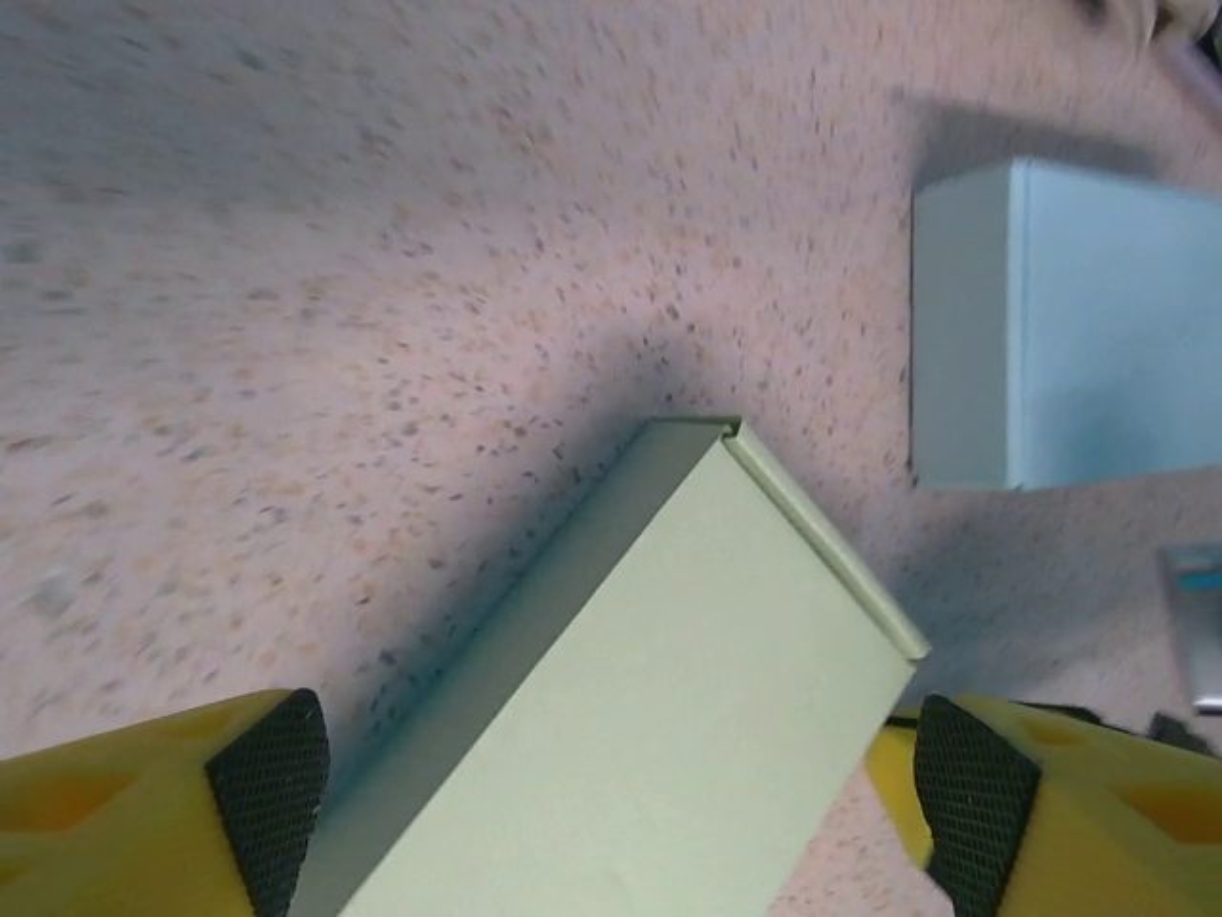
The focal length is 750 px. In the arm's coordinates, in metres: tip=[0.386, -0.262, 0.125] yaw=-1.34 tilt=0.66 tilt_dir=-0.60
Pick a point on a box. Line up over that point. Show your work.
Box: at (652, 726)
Going straight down, the gripper lands at: (409, 573)
Error right in the image ≈ 0.049 m
Error up in the image ≈ -0.034 m
Image right, in the arm's axes = (cos(yaw), sin(yaw)) = (cos(-1.34), sin(-1.34)) = (0.229, -0.973)
Image up, in the arm's axes = (-sin(yaw), cos(yaw)) = (0.973, 0.229)
Move = error right × image right + error up × image up = 0.049 × (0.229, -0.973) + (-0.034) × (0.973, 0.229) = (-0.022, -0.055) m
Target = tip + move = (0.386, -0.262) + (-0.022, -0.055) = (0.364, -0.317) m
Length of the move = √((-0.022)² + (-0.055)²) = 0.059 m
Lined up before the move (within 0.02 m)? 0.059 ≥ 0.02, so no
